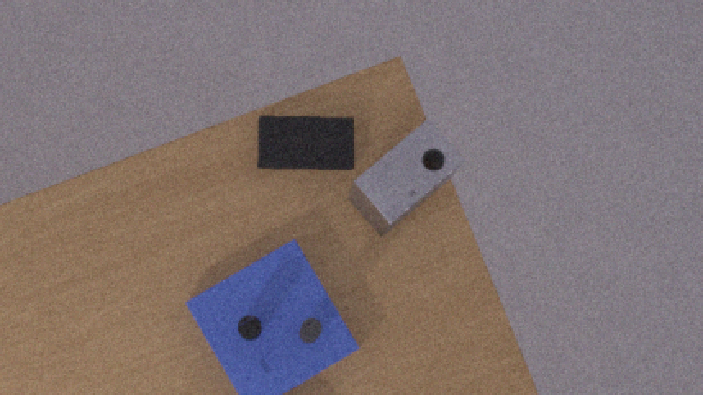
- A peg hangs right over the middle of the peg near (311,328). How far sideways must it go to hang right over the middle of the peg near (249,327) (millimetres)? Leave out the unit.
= 54
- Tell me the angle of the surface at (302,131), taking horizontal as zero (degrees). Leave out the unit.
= 0
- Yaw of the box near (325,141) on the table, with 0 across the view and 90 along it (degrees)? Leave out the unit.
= 0
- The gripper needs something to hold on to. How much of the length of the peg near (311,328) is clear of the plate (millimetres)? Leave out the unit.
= 67
